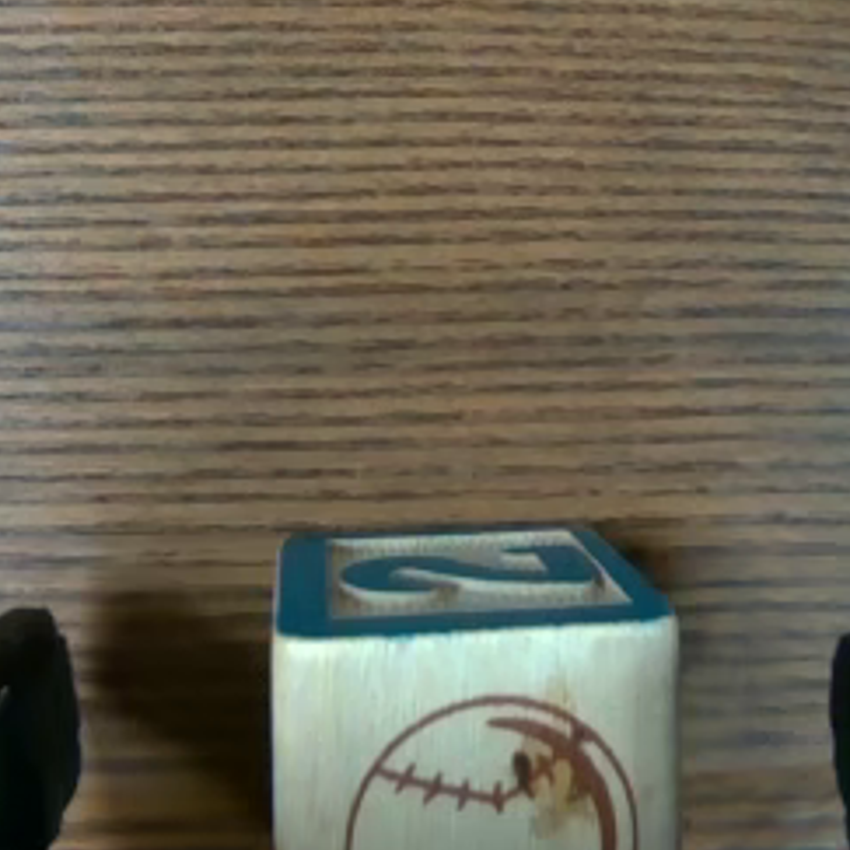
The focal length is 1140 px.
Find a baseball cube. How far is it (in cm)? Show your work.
Location: (477, 645)
Opposite edges: (274, 711), (676, 711)
Size in the image = 676 − 274 = 402 px
Physical size ≈ 2.8 cm
Depth = focal length × physical size / size in the image = 1140 × 2.8 / 402 = 7.9 cm
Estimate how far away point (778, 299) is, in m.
0.113
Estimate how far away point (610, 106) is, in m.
0.111
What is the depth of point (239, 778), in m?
0.106
